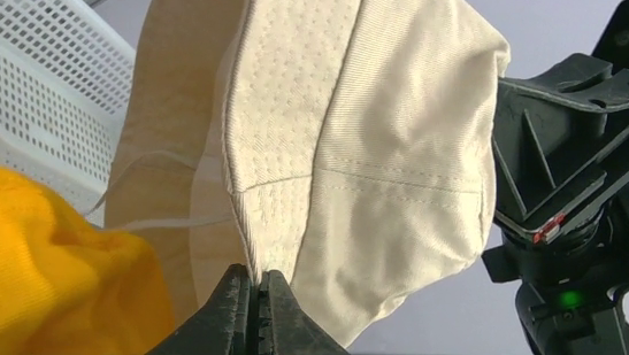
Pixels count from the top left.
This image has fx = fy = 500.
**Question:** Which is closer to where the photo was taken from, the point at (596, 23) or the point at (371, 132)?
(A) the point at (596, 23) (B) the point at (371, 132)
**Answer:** (B)

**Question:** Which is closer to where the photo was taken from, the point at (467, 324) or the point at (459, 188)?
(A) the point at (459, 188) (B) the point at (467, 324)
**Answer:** (A)

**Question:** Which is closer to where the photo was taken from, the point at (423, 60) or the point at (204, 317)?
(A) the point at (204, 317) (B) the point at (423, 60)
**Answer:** (A)

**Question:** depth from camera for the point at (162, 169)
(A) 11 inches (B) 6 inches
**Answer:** (B)

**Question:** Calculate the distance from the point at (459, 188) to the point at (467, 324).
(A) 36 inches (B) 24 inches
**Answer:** (B)

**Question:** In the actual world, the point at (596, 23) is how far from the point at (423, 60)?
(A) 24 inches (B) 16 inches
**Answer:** (A)

